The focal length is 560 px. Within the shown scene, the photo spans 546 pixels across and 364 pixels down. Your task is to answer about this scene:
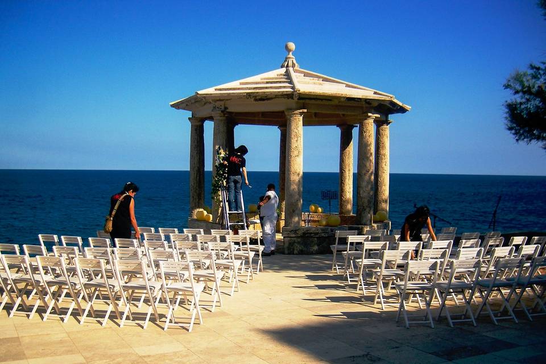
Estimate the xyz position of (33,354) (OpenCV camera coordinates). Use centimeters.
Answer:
(-250, 180, 580)

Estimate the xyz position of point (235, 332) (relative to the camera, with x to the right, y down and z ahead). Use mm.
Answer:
(-450, 1815, 6707)

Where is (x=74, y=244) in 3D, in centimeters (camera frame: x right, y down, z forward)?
(-1191, 377, 3331)

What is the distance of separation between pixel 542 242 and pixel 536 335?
11.2 feet

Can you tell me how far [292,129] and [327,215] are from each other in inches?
217

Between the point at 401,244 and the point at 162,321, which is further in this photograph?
the point at 401,244

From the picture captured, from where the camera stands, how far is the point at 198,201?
1689 centimetres

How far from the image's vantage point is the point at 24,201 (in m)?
70.2

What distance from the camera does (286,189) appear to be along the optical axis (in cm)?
1409

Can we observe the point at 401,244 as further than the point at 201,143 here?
No

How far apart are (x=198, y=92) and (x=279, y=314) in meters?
8.14

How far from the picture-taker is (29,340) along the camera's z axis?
6273mm

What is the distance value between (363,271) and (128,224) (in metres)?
4.57

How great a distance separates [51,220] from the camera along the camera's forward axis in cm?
4888

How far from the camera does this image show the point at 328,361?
5641mm

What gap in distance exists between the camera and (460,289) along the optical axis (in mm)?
8625

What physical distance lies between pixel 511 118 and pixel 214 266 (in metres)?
8.98

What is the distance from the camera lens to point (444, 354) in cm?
588

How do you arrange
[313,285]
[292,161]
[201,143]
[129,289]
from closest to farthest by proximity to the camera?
[129,289]
[313,285]
[292,161]
[201,143]

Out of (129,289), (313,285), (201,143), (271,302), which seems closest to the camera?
(129,289)

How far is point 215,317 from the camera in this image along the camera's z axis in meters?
7.44

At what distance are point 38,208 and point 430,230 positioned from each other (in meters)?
58.6

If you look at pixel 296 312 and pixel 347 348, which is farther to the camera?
pixel 296 312
